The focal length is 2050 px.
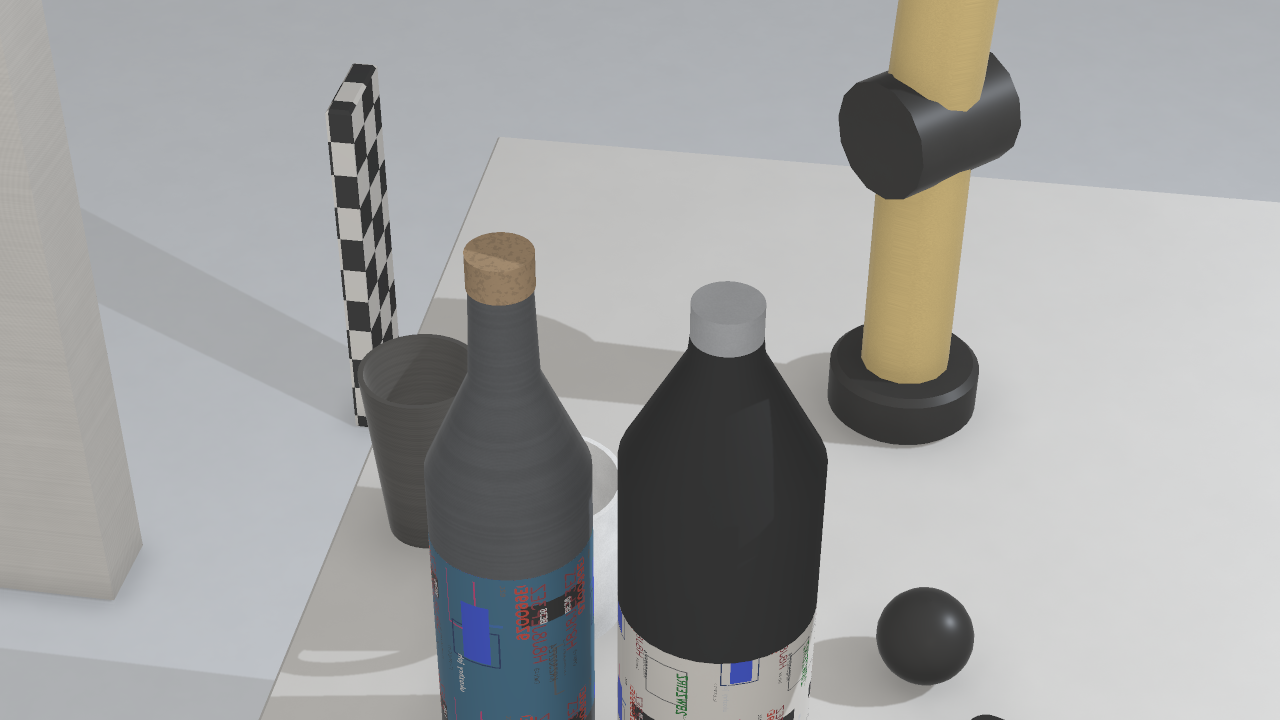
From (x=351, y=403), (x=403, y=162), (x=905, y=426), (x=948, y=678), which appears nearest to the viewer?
(x=948, y=678)

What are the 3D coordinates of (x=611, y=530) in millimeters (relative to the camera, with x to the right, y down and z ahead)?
(-15, 89, 1066)

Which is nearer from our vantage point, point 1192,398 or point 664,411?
point 664,411

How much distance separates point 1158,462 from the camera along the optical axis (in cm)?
122.2

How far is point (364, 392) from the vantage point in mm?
1098

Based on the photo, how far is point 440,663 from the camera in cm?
98.2

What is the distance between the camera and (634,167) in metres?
1.489

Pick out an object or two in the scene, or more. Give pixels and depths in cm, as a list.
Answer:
- cup (408, 427): 109.5 cm
- bottle (510, 515): 89.6 cm

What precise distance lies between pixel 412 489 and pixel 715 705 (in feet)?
0.982

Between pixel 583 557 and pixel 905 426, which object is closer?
pixel 583 557

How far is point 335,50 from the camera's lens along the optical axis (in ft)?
11.241

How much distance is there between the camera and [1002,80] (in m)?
1.133

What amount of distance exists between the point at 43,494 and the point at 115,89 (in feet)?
3.977

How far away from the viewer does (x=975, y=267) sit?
1387mm

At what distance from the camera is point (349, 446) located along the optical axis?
2.588 m

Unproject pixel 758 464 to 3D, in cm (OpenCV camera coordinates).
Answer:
(4.7, 4.2, 82.2)

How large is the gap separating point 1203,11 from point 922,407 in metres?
2.560

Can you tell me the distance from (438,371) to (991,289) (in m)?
0.414
